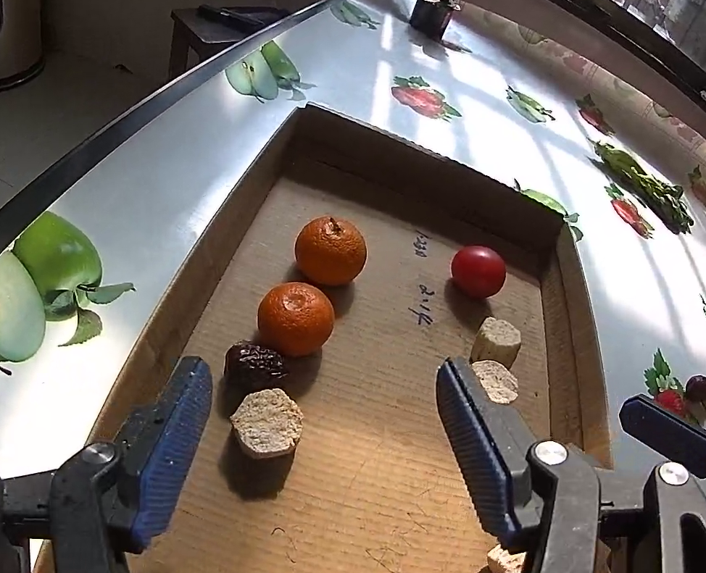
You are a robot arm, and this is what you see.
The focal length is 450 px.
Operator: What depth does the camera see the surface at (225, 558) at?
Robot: The surface at (225, 558) has a depth from the camera of 0.138 m.
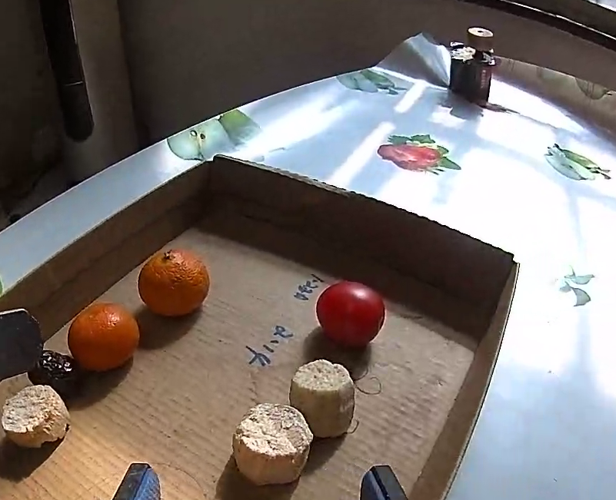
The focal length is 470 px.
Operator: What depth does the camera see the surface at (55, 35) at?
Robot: The surface at (55, 35) has a depth from the camera of 1.473 m.
